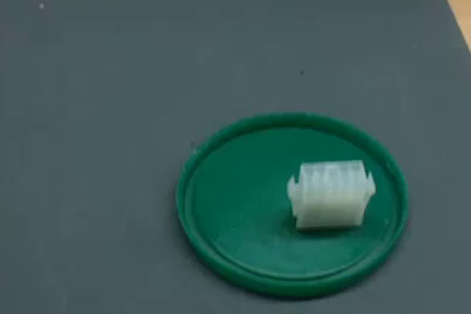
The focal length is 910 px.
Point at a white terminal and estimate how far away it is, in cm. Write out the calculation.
Pixel: (329, 195)
Opposite edges: (289, 196), (375, 192)
Span in the image = sqrt((375 - 289)^2 + (196 - 192)^2) = 86 px
Real span: about 3.1 cm
Depth = focal length * real span / span in the image = 910 * 3.1 / 86 = 32.8 cm
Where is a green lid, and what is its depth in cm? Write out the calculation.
Pixel: (231, 190)
Opposite edges: (177, 205), (406, 205)
Span in the image = 406 - 177 = 229 px
Real span: about 8.5 cm
Depth = focal length * real span / span in the image = 910 * 8.5 / 229 = 33.8 cm
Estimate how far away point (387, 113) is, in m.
0.38
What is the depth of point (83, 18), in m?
0.44
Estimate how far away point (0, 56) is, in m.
0.42
